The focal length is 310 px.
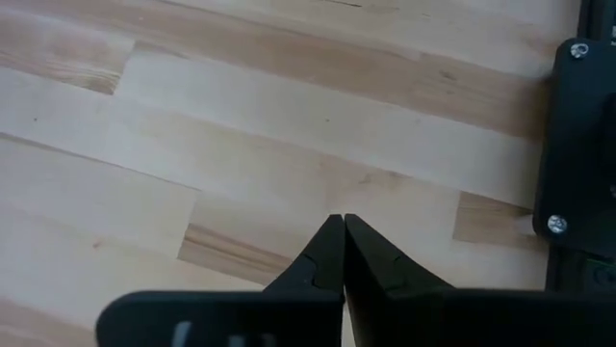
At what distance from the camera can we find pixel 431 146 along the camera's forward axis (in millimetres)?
203

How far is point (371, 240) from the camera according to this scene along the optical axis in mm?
83

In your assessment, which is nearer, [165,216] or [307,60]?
[165,216]

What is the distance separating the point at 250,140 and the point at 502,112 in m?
0.168

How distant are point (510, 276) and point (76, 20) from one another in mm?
336

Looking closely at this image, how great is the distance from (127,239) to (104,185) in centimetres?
3.9

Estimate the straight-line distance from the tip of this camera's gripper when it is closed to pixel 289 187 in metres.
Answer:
0.093

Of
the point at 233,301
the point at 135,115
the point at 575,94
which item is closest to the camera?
the point at 233,301

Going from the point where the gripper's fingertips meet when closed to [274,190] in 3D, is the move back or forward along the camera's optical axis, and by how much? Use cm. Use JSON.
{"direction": "forward", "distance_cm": 8.9}

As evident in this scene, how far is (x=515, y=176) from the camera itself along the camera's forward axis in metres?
0.199

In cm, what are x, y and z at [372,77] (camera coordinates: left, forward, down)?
(-4.1, 21.3, -6.6)

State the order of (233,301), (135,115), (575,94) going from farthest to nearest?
(135,115) > (575,94) > (233,301)

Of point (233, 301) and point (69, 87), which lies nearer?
point (233, 301)

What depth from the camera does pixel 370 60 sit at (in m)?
0.215

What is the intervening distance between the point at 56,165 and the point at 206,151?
9.8 cm

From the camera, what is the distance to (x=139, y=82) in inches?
8.35

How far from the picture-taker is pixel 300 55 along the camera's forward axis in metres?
0.216

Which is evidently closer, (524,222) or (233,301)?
(233,301)

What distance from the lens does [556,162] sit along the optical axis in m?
0.174

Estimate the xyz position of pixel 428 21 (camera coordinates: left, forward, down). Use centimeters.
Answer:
(-8.3, 22.1, -10.8)

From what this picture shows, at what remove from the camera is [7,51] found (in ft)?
0.708

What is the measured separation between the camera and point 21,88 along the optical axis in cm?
21.1

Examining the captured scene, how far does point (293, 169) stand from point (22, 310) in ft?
0.594

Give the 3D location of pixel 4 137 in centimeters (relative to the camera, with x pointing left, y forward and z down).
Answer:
(20.2, 20.4, -2.5)

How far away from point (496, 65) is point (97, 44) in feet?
0.911

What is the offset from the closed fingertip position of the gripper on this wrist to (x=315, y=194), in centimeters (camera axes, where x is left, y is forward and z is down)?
(0.8, 8.8, -0.6)

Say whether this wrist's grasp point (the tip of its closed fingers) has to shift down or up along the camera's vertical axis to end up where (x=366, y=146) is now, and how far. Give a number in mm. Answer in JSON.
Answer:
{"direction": "up", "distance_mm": 36}
